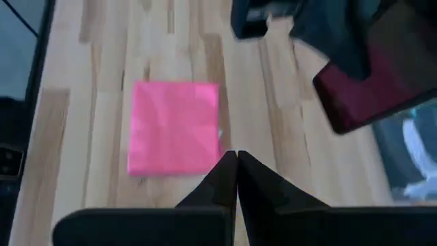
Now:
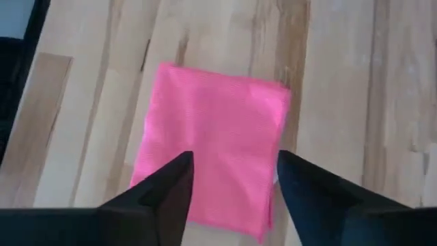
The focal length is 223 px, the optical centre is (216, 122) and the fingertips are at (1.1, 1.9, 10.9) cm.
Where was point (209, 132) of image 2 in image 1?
[175, 117]
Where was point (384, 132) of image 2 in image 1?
[276, 99]
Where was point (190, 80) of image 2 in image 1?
[156, 90]
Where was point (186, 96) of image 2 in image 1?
[156, 99]
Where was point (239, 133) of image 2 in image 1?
[193, 114]
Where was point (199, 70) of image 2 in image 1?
[161, 83]
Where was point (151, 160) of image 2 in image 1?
[140, 142]
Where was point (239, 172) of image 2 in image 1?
[198, 136]
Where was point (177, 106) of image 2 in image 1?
[151, 106]
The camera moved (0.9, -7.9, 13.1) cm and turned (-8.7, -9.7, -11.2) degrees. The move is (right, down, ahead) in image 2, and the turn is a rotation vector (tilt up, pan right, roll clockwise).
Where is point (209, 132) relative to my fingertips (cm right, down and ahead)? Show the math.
Same point in image 1: (175, 117)
Lens distortion: small
Without the rotation = (175, 117) rotated by (8.7, 9.7, 11.2) degrees = (218, 79)
Parallax in y = 79 - 132 = -53 px
Pixels from centre = 79 - 122 = -43 px
Depth = (focal length * move down - pixels from centre * move ahead) / parallax = (223 * (-7.9) - (-43) * 13.1) / (-53) = (-1761.7 - (-563.3)) / (-53) = -1198.4 / (-53) = 22.6 cm
Right of the camera = (x - centre x) * depth / focal length = (209 - 216) * 22.6 / 223 = -0.7 cm
Down from the camera = (y - centre y) * depth / focal length = (132 - 122) * 22.6 / 223 = 1.0 cm
From the fingertips = (right, down, depth) - fingertips = (-0.7, 1.0, 22.6) - (1.1, 1.9, 10.9) = (-1.8, -0.9, 11.7) cm
Is that point where the fingertips would close? no
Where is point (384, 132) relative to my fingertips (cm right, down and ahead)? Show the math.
Same point in image 1: (276, 99)
Lens distortion: small
Without the rotation = (276, 99) rotated by (8.7, 9.7, 11.2) degrees = (328, 79)
Parallax in x = 328 - 384 = -56 px
Pixels from centre = 328 - 216 = 112 px
Depth = (focal length * move right - pixels from centre * move ahead) / parallax = (223 * 0.9 - 112 * 13.1) / (-56) = (200.7 - 1467.2) / (-56) = -1266.5 / (-56) = 22.6 cm
Right of the camera ~ 17.2 cm
Down from the camera ~ 1.0 cm
From the fingertips = (right, down, depth) - fingertips = (17.2, 1.0, 22.6) - (1.1, 1.9, 10.9) = (16.1, -0.9, 11.7) cm
Is that point where the fingertips would close? no
